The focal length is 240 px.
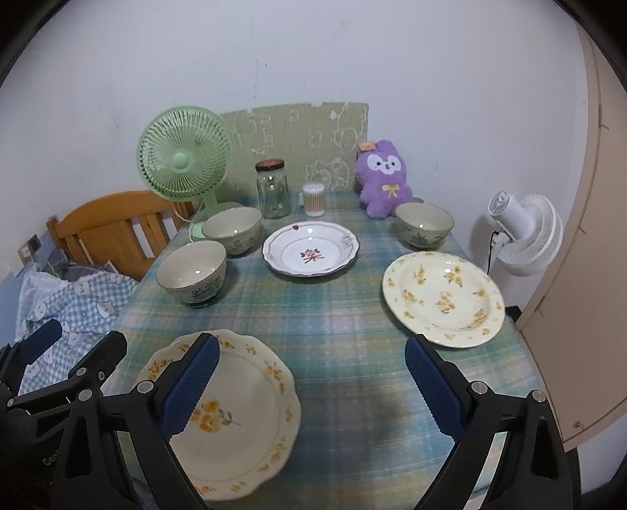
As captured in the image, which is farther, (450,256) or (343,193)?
(343,193)

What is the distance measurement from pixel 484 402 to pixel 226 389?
277 millimetres

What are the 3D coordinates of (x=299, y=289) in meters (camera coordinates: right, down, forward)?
(-0.020, 0.034, 0.398)

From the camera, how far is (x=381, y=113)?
0.541 meters

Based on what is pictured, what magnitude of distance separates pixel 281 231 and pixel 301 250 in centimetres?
5.9

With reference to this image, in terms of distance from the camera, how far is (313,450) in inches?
7.96

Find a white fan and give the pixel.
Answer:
(521, 232)

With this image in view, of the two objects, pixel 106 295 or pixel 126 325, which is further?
pixel 106 295

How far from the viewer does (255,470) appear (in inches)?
6.59

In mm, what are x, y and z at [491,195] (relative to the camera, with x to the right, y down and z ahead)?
(645, -265, 664)

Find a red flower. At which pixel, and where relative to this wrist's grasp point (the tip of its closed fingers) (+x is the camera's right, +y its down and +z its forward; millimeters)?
(309, 253), offset (-6, -66, 336)

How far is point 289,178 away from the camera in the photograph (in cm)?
67.0

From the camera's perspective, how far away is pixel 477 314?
306mm

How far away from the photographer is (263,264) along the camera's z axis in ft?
1.502

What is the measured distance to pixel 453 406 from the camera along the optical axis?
62 mm

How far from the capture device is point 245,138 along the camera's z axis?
0.590 meters

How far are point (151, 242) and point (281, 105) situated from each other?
665 mm

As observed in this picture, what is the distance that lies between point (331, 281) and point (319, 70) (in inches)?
21.19

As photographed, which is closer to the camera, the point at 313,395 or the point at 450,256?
the point at 313,395
